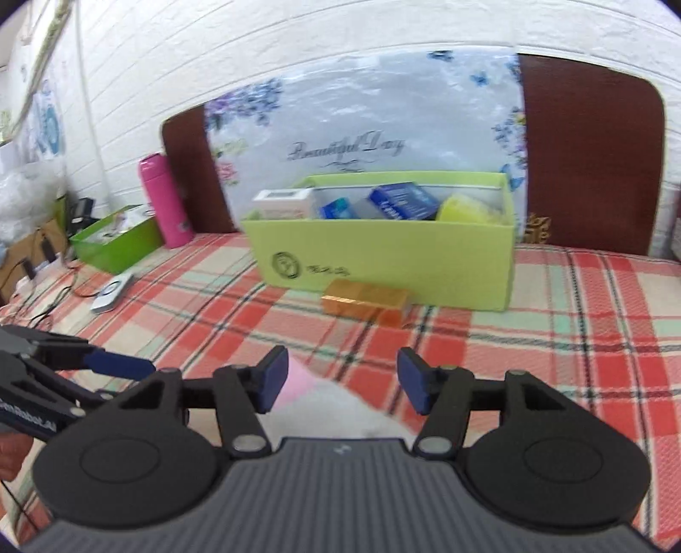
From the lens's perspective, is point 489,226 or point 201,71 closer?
point 489,226

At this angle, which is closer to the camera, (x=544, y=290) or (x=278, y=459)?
(x=278, y=459)

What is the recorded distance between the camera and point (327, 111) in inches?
15.29

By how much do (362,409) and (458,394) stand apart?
148mm

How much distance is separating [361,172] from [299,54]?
8.09 inches

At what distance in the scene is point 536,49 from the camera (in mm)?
253

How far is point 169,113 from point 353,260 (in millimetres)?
530

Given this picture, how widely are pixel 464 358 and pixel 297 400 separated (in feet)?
0.453

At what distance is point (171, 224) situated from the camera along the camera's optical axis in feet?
1.863

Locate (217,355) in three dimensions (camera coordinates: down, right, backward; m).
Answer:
(0.079, -0.125, -0.292)

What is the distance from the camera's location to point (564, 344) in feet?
0.729

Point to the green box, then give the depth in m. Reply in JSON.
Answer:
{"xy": [392, 260], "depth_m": 0.286}

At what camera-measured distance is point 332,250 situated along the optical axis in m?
0.308

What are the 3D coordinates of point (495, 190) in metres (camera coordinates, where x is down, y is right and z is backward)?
(-0.107, 0.189, -0.349)

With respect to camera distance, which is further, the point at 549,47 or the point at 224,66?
the point at 224,66

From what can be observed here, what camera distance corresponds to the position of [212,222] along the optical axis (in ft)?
1.959

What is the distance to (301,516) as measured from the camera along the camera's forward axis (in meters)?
0.038

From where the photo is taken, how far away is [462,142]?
1.125ft
